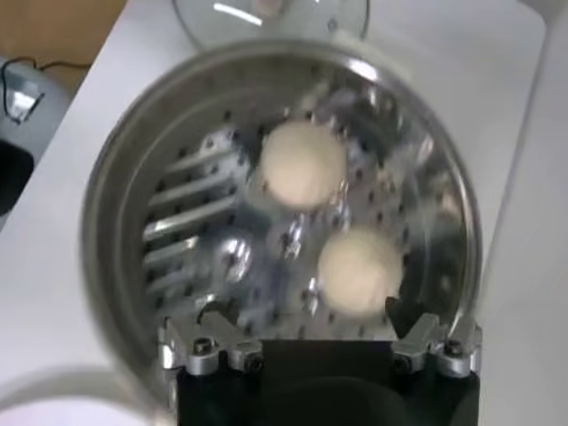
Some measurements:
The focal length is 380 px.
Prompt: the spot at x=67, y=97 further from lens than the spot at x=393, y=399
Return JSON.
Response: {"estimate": true}

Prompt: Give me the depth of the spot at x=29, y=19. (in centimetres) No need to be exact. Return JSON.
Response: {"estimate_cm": 119}

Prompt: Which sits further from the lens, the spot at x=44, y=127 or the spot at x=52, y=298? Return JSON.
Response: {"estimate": "spot at x=44, y=127"}

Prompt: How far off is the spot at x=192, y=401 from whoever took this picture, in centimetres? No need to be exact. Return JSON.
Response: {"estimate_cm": 13}

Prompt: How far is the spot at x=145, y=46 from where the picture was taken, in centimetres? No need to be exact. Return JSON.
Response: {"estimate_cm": 50}

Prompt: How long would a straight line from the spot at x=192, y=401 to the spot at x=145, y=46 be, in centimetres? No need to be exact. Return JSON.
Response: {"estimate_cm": 49}

